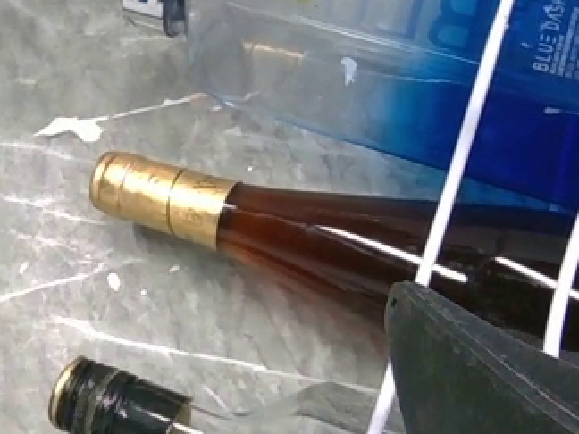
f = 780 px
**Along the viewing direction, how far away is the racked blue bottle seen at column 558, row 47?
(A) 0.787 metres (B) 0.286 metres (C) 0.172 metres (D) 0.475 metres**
(B) 0.286 metres

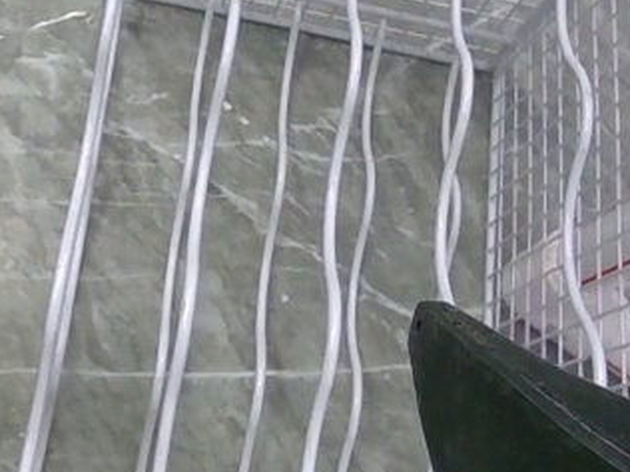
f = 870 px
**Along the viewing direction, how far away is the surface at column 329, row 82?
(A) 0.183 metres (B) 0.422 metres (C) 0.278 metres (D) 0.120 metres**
(B) 0.422 metres

